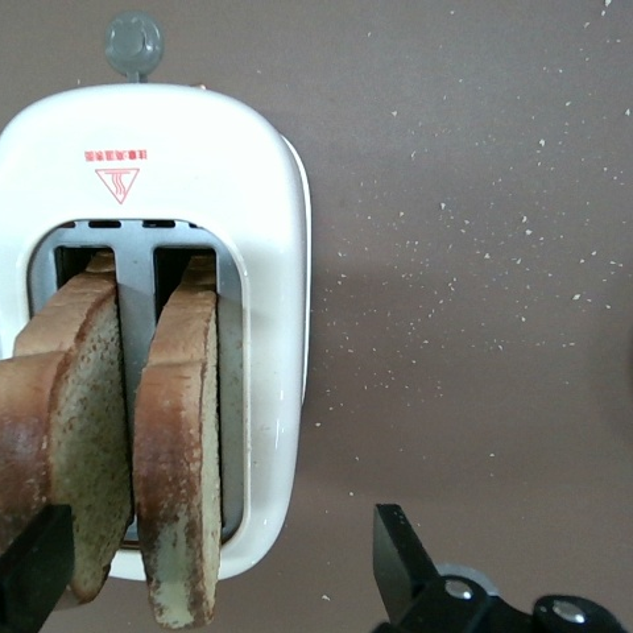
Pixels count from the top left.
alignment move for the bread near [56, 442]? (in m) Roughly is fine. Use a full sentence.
To face the bread near [56, 442] head-on, the hand should translate 0.05 m left and 0.03 m up.
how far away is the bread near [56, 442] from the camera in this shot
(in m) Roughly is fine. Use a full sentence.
The bread near [56, 442] appears at a camera distance of 0.15 m.
